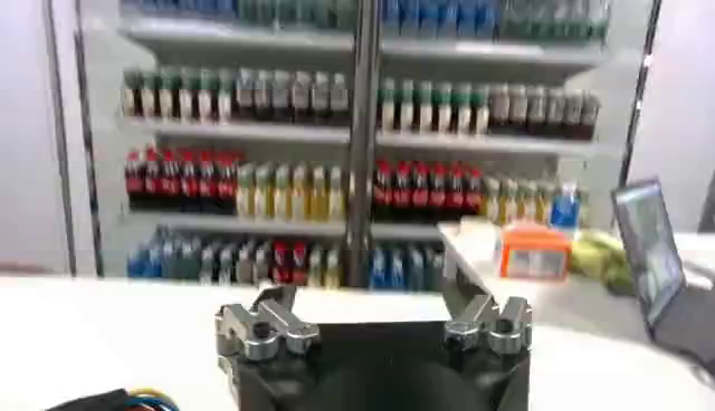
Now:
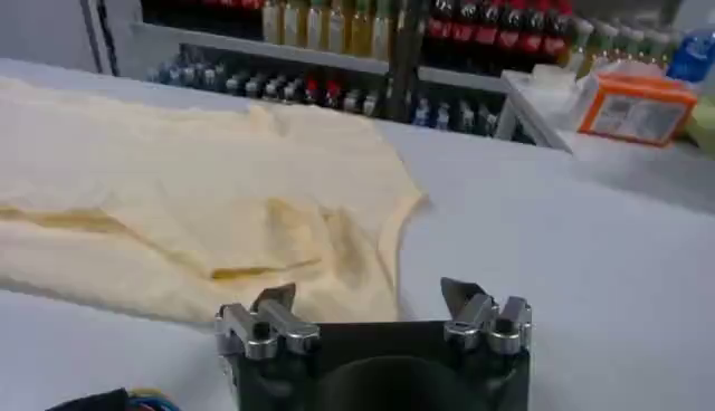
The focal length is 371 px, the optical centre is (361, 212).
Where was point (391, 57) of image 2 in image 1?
[347, 220]
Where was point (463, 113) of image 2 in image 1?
[413, 258]
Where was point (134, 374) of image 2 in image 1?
out of view
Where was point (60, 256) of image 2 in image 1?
out of view
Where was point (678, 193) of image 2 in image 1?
[574, 322]
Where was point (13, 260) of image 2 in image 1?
out of view
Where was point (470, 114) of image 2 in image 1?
[419, 258]
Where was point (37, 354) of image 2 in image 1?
out of view
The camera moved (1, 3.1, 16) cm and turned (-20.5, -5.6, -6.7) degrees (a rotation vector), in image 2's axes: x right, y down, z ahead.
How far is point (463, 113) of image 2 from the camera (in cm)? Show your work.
Match in image 1: (413, 258)
Lens distortion: small
Corrected for the turn = (413, 258) rotated by (20.5, 5.6, 6.7) degrees = (454, 132)
Disparity in y = 132 - 113 = 19 px
Pixels from centre = 132 - 212 = -80 px
Depth = (focal length * move down - pixels from centre * move ahead) / disparity = (371 * 3.1 - (-80) * 16) / 19 = (1150.1 - (-1280)) / 19 = 2430.1 / 19 = 127.9 cm
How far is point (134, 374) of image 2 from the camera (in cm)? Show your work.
Match in image 1: out of view, so can't triangulate
Depth ~ 19.1 cm
